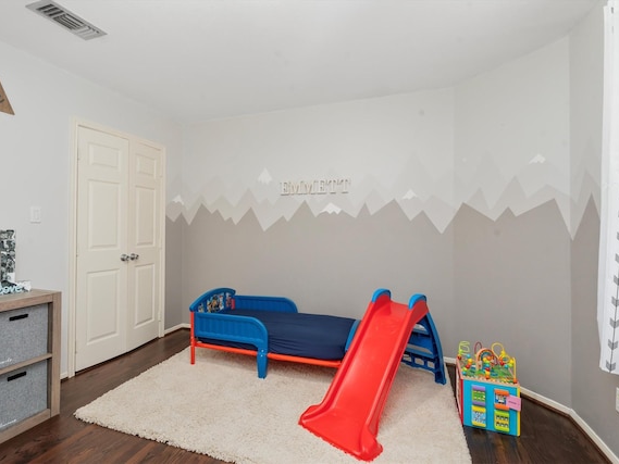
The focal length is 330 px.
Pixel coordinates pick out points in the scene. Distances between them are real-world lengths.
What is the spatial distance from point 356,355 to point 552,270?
1515 millimetres

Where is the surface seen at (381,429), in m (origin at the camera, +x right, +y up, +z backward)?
(0.44, -1.21, -2.06)

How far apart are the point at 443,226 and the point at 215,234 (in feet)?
8.29

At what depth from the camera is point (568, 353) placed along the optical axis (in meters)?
2.34

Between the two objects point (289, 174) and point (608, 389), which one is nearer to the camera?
point (608, 389)

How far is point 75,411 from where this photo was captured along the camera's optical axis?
2198 millimetres

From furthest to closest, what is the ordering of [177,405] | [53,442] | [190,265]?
[190,265] > [177,405] > [53,442]

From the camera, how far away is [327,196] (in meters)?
3.56

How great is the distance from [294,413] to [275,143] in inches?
106

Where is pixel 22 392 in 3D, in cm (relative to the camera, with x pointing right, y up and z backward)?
(-179, -100, -199)

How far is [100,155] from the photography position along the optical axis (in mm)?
3003

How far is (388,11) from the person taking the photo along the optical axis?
206 centimetres

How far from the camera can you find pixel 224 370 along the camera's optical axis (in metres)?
2.89

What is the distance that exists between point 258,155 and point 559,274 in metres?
2.97

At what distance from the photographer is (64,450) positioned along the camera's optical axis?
1.82 m

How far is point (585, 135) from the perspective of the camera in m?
2.16

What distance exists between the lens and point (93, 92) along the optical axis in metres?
2.93

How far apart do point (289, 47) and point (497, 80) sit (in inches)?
67.3

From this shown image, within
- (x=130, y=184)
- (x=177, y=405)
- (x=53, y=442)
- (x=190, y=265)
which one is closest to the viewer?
(x=53, y=442)

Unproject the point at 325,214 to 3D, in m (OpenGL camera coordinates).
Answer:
(0.17, 0.19, -3.56)

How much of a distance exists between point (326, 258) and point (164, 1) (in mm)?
2535

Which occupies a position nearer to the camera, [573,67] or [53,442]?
[53,442]

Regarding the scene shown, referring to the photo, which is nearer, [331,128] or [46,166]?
[46,166]
